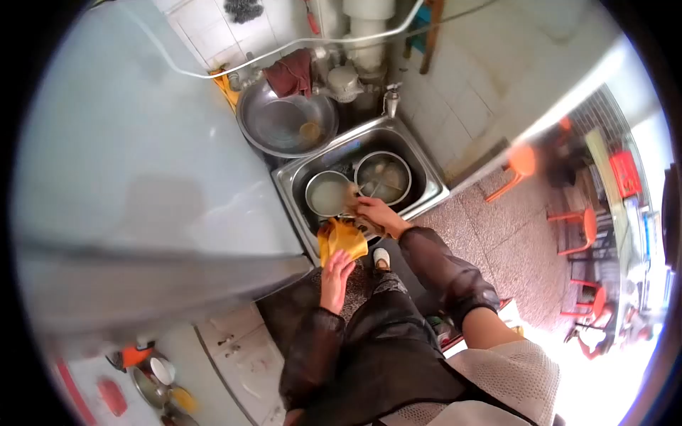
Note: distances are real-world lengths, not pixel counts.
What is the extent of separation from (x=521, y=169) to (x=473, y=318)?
1143 mm

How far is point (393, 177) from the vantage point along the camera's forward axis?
2.607 ft

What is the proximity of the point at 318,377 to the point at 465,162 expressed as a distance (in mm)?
622

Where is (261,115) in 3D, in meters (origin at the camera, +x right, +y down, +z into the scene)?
(-0.311, -0.371, 0.684)

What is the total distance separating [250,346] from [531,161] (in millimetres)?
1846

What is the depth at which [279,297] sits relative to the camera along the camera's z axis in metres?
1.261

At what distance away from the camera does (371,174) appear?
0.795 meters

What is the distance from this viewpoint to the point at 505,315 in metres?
0.771

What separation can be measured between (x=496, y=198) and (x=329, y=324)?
1.532 m

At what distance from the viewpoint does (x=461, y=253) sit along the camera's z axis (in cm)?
130.2

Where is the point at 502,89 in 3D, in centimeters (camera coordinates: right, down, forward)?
(29.3, -24.4, 27.8)

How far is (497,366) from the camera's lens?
151 mm

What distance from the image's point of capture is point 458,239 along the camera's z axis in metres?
1.324

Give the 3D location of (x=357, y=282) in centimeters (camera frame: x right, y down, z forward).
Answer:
(6.4, 40.4, 132.2)

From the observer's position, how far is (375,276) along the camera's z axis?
124.8 centimetres

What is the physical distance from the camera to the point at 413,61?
1.550 feet
